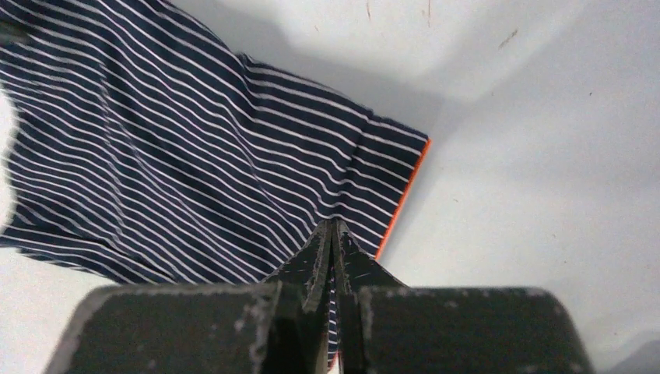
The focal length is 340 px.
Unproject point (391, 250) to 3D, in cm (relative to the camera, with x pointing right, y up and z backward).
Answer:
(3.4, -3.5, -19.2)

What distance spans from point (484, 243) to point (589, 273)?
0.06 m

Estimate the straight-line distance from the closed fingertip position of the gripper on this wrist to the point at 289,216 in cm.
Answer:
4.8

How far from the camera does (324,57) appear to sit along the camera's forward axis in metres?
0.17

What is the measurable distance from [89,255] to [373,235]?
0.19m

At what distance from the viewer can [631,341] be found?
0.591 feet

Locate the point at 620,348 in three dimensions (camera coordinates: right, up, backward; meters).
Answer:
(0.158, -0.088, -0.182)

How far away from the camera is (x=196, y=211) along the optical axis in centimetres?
19.8

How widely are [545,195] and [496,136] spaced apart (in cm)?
4.0

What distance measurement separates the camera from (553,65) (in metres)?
0.15

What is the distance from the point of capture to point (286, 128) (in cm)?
17.7

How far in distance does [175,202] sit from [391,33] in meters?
0.15

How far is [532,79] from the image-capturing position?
0.16 metres

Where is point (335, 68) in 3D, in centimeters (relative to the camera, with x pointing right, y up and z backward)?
(0.2, 6.2, -17.3)

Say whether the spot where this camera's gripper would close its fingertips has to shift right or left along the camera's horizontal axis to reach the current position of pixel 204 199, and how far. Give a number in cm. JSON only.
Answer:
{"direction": "left", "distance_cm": 7.5}

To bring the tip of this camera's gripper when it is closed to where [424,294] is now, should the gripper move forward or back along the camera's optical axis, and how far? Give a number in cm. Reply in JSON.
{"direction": "back", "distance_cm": 11.5}

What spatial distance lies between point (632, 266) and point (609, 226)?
26mm

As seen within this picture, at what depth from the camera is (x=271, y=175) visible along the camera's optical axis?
0.18 metres

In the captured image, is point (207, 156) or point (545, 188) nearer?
point (545, 188)

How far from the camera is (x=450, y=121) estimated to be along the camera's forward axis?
16.9cm

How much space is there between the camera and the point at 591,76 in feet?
0.50

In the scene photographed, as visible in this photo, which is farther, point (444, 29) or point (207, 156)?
point (207, 156)

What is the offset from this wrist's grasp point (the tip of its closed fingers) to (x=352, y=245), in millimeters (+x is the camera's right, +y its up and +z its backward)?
(7, -2, 38)

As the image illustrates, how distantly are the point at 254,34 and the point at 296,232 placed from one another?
0.360 ft
